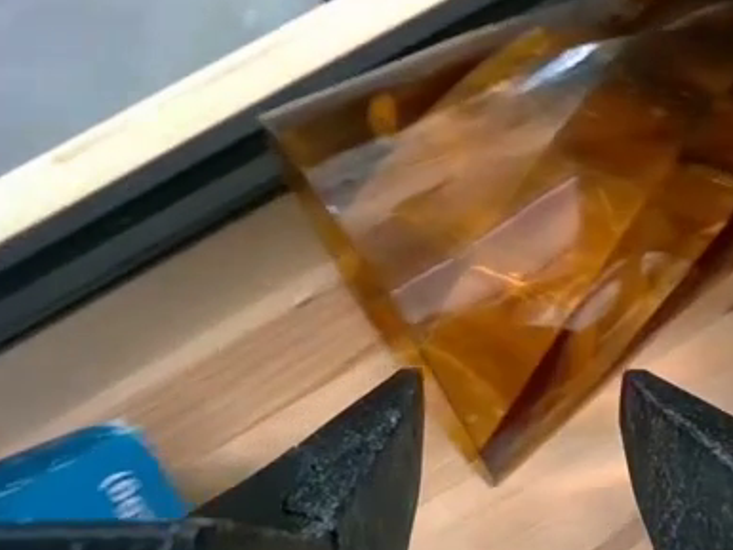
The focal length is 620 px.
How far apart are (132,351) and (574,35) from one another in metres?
0.15

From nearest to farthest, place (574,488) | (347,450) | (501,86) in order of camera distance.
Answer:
(347,450) → (501,86) → (574,488)

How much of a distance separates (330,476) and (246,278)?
0.12 metres

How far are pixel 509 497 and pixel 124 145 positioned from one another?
14.6 cm

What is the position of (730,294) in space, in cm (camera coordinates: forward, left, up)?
(17.0, -10.9, -0.6)

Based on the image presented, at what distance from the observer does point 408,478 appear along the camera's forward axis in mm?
89

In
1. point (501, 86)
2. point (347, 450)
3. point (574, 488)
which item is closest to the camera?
point (347, 450)

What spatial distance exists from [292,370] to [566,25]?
0.12 m

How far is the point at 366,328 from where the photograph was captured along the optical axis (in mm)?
181

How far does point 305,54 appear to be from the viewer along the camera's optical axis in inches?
6.89

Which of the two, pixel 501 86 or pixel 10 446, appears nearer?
pixel 501 86

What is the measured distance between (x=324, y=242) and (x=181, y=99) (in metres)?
0.06

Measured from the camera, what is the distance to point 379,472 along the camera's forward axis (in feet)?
0.24

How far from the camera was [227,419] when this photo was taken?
18.4 cm

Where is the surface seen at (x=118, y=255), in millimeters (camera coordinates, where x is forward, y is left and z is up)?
(181, 66, 5)

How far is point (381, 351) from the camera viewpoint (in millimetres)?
180

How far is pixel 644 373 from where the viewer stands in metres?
0.10

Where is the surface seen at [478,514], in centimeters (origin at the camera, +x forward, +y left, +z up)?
(17.4, -3.3, -6.9)

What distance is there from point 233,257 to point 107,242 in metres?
0.03

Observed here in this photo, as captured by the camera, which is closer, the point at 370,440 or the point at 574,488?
the point at 370,440

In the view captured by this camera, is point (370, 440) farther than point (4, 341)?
No

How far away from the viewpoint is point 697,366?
0.17 m

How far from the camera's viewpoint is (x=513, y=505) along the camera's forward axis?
6.82 inches
